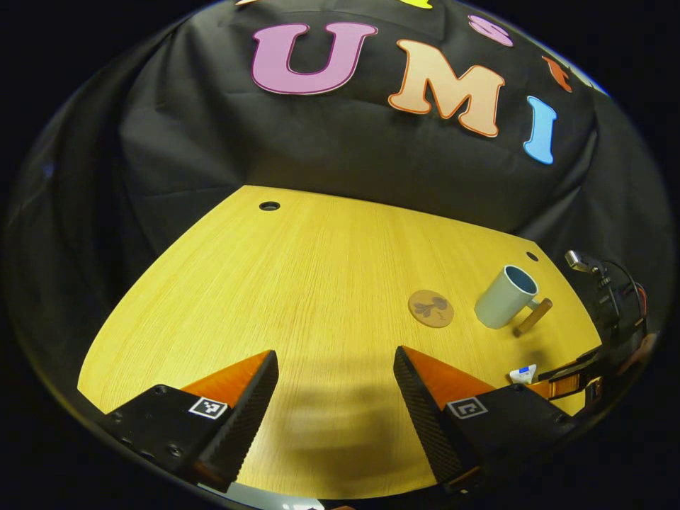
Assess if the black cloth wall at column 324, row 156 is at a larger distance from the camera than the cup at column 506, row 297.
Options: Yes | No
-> Yes
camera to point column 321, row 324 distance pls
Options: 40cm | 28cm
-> 28cm
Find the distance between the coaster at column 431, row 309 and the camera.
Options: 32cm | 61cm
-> 32cm
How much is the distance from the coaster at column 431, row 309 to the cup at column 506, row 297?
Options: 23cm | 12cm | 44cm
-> 12cm
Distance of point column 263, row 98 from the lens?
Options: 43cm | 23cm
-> 43cm
